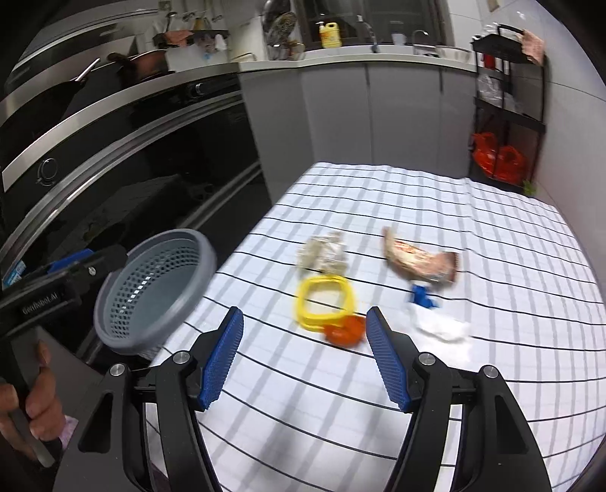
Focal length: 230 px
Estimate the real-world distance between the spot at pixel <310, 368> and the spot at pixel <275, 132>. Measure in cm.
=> 95.0
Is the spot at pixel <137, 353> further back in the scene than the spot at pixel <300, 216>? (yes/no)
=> no
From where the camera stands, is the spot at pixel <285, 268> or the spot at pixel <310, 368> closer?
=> spot at pixel <310, 368>
